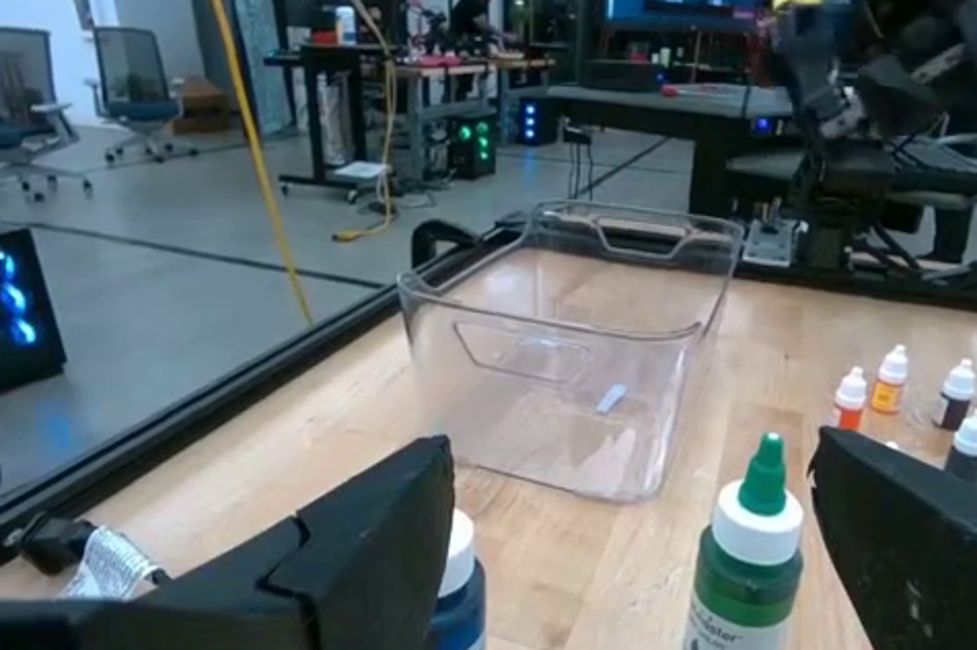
Sweeping sideways from the photo's centre, which direction gets you to the edge without ever passing the green bottle @ 751,562, right or left? Return JSON.
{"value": "left"}
Would a sideways shift to the camera's right take the gripper toward or away from the blue-capped bottle @ 459,601? Return JSON.
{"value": "away from"}
If a visual-servo error is the green bottle @ 751,562's pixel position minus the blue-capped bottle @ 459,601's, does the x part of that error point right or left? Return JSON.
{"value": "right"}
